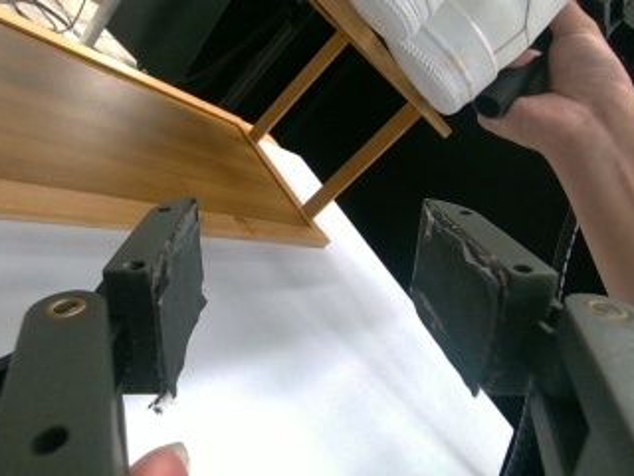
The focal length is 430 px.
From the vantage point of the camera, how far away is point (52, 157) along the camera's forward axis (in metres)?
0.26

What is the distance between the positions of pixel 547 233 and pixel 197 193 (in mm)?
1071

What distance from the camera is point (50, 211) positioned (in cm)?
22.1

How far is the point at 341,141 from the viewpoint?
1545mm

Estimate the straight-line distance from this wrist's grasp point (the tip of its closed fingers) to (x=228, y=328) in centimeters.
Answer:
18.7

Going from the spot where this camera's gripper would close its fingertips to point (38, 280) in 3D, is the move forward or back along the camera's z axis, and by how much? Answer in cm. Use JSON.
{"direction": "forward", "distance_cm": 8.4}

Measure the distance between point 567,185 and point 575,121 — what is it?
0.04 meters

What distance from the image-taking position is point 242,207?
41.3cm

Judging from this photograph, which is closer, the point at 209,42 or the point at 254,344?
the point at 254,344

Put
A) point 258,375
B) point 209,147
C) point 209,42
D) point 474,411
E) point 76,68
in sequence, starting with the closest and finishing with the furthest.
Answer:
point 258,375 < point 76,68 < point 209,147 < point 474,411 < point 209,42

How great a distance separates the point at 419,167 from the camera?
1.32m

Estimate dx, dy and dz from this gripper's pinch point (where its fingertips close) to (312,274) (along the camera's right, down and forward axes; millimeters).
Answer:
(-7, 30, 324)

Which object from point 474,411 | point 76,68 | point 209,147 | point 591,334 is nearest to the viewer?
point 591,334

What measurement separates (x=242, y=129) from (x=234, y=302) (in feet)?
1.06

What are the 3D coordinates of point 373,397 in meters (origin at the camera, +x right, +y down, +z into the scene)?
(0.047, 0.134, 0.366)

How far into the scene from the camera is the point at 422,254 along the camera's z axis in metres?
0.11

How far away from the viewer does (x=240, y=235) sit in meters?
0.37

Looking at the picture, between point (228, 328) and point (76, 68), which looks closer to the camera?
point (228, 328)

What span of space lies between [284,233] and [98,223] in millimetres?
212

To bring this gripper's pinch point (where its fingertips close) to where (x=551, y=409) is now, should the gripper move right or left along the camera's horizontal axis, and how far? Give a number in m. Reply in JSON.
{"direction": "right", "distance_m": 0.038}

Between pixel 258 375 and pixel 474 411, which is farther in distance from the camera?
pixel 474 411

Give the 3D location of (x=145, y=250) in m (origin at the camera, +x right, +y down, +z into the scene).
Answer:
(-0.033, 0.002, 0.079)

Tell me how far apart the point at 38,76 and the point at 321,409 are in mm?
320

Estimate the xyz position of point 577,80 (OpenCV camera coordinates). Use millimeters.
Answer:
(164, -100, 284)

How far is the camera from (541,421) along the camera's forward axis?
0.07 m

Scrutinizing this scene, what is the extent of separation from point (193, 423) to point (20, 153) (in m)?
0.18

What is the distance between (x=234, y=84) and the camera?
174.8cm
